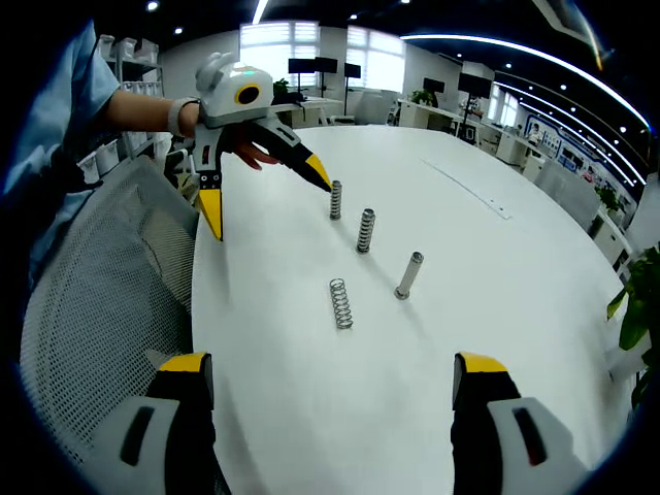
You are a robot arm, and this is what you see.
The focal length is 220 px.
How far is point column 264, row 284 from where the picture was taken? (Unit: mm)
234 millimeters

Give the depth of point column 362, row 288 relative to the camera. (Unit: mm)
236 millimeters

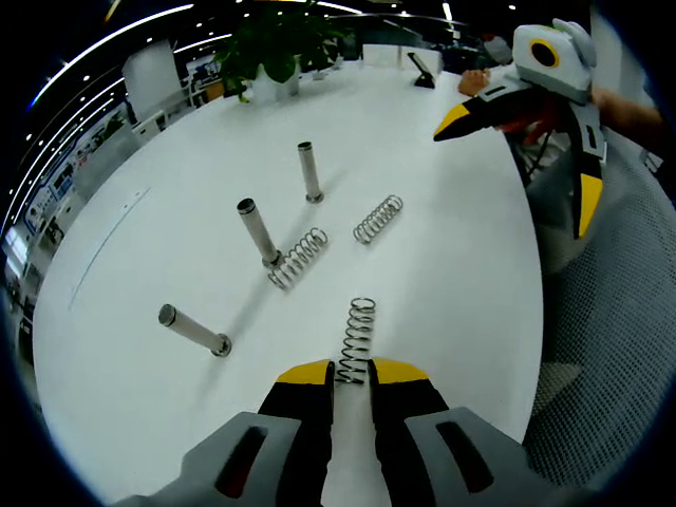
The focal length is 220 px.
How far is point column 352, row 115 from where the picture was taken? (Unit: mm)
357 millimeters

Give the depth of point column 170, row 200 relative to the camera. (Unit: mm)
242 millimeters

